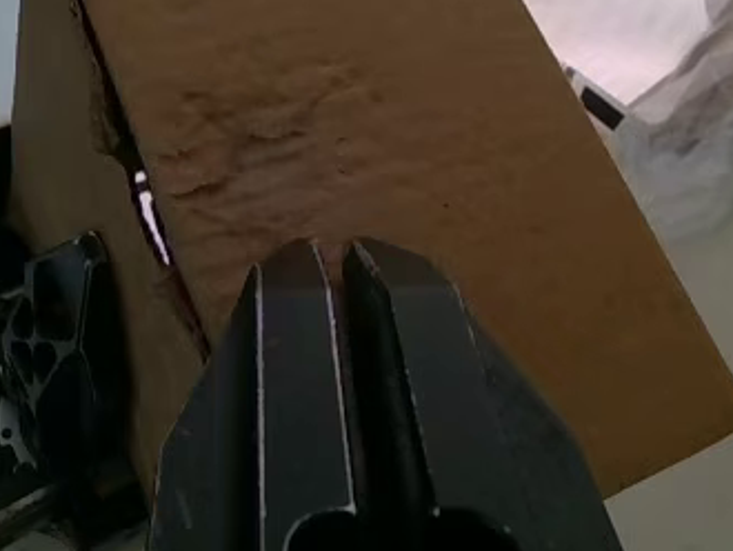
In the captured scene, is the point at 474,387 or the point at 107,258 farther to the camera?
the point at 107,258

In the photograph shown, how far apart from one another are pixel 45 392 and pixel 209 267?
0.224 feet

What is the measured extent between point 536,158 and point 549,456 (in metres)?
0.07

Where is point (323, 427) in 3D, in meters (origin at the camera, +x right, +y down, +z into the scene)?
(-0.003, 0.011, 0.067)

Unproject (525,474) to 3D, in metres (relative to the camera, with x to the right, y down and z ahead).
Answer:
(0.012, 0.015, 0.067)

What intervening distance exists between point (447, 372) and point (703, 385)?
0.207ft

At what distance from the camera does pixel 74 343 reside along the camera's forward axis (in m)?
0.15

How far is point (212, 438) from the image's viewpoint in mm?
68

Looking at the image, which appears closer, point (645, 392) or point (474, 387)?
point (474, 387)

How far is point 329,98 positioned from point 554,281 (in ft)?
0.13

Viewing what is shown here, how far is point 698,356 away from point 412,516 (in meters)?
0.07

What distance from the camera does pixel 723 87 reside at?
0.52 metres

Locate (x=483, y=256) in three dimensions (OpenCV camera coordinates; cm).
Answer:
(1.5, -0.3, 11.8)

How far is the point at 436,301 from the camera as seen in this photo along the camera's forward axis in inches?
3.15

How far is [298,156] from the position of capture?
0.11m

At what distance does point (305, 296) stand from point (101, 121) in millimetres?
50

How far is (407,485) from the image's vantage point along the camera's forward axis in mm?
67

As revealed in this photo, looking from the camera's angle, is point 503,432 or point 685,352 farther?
point 685,352

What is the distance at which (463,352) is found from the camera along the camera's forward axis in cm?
7.5

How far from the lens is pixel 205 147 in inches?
4.32

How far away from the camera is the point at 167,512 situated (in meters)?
0.07
